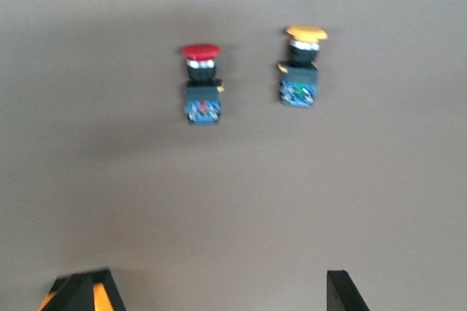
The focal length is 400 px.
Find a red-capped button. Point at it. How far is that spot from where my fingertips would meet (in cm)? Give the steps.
Where the fingertips would meet: pixel (210, 278), depth ≈ 16.4 cm
Red-capped button: pixel (203, 51), depth ≈ 38.4 cm
Forward = object depth − fingertip depth = 38.4 − 16.4 = 22.0 cm
Right of the fingertips ≈ -2.1 cm
Down from the fingertips ≈ -14.0 cm
Straight-line distance = √(forward² + right² + down²) = √(22.0² + (-2.1)² + (-14.0)²) = 26.2 cm
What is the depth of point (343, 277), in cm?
13.9
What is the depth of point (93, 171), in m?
0.452
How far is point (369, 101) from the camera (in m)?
0.436
